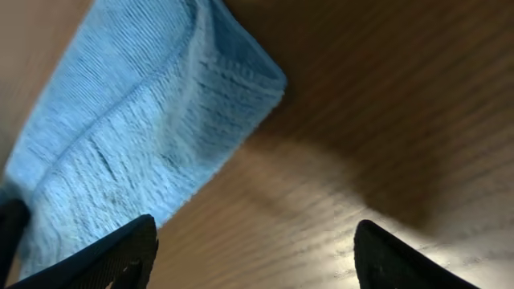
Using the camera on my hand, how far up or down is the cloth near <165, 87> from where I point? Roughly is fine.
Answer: Moving 4 cm up aligns it.
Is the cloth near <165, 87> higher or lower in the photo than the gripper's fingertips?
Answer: In the photo, the cloth near <165, 87> appears higher than the gripper's fingertips.
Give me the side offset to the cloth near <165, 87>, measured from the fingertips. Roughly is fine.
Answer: 5 cm left, roughly.
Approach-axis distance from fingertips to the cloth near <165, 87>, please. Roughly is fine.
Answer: 7 cm forward.
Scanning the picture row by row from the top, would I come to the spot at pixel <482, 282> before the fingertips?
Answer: No.
